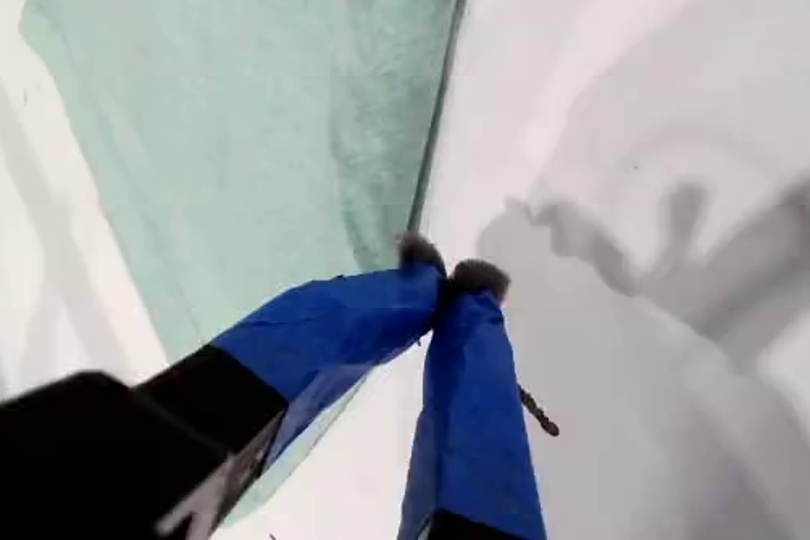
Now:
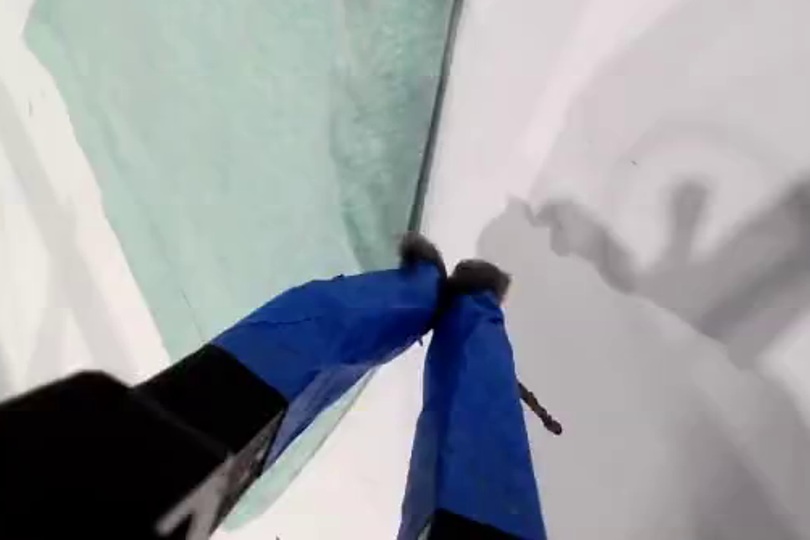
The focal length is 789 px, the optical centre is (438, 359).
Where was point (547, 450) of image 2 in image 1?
[545, 451]
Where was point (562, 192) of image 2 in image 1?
[562, 194]
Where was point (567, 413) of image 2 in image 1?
[563, 414]
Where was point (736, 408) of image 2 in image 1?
[733, 412]
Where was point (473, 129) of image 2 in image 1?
[473, 129]
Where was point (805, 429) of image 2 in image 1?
[802, 433]
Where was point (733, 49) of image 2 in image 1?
[734, 52]
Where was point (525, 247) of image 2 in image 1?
[523, 248]
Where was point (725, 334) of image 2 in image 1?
[722, 336]
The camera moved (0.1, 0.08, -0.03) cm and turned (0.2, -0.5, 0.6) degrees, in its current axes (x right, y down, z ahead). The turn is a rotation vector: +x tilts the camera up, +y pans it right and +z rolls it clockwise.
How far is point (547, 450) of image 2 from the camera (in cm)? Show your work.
Same point in image 1: (545, 451)
Lens distortion: small
Corrected for the turn = (545, 451) rotated by (-0.2, 0.5, -0.6) degrees = (553, 453)
Shift in x = 553 - 547 = 6 px, too small to triangulate
Depth by eye: about 22.7 cm
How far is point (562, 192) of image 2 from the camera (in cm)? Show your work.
Same point in image 1: (562, 194)
Lens distortion: small
Corrected for the turn = (562, 194) rotated by (-0.2, 0.5, -0.6) degrees = (567, 195)
Shift in x = 567 - 562 = 5 px, too small to triangulate
Depth by eye: about 20.9 cm
